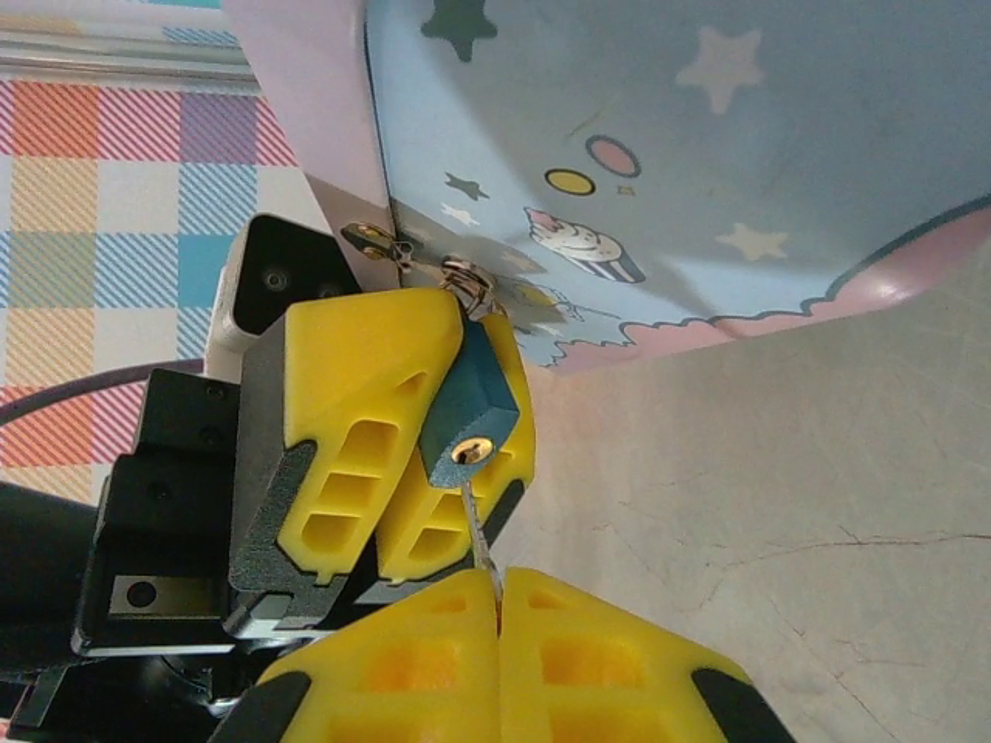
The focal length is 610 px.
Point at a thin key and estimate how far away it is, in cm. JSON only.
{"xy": [474, 517], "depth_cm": 12.6}
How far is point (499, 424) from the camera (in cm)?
11.2
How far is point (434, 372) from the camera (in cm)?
11.4
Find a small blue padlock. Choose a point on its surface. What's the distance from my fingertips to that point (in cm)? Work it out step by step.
Where the fingertips would meet: pixel (498, 603), depth ~ 9.3 cm
Small blue padlock: pixel (469, 406), depth ~ 11.0 cm
Ahead = object depth - fingertip depth = 11.0 - 9.3 = 1.7 cm
Right of the fingertips ~ -0.5 cm
Down from the fingertips ~ -2.9 cm
Straight-line distance = sqrt(ahead**2 + right**2 + down**2) = sqrt(1.7**2 + (-0.5)**2 + (-2.9)**2) = 3.4 cm
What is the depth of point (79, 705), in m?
0.210
